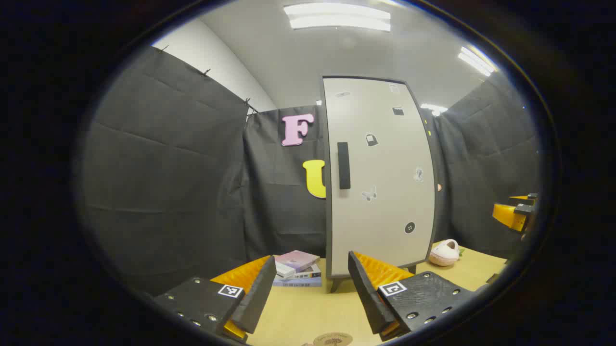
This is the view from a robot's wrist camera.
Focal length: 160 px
> Measure how far the point at x=431, y=228 and the point at x=275, y=141 are from each other.
[A] 14.3 feet
[B] 2.2 feet
[C] 7.6 feet
[D] 4.1 feet
D
> What's the distance to the point at x=261, y=147 from the camera position?
[A] 2.1 feet
[B] 14.9 feet
[C] 7.7 feet
[D] 4.0 feet
D
> Depth of the point at x=282, y=167 minus depth of the point at x=431, y=228?
[A] 5.5 feet
[B] 11.2 feet
[C] 2.6 feet
[D] 23.2 feet
C
> How far does the point at x=278, y=138 lie from the point of view of this shot?
[A] 7.2 feet
[B] 4.1 feet
[C] 2.4 feet
B
> Tell me the distance from the camera to the point at x=306, y=79.
[A] 7.4 feet
[B] 13.0 feet
A
> distance from camera to the point at x=255, y=123?
[A] 9.4 feet
[B] 4.3 feet
B
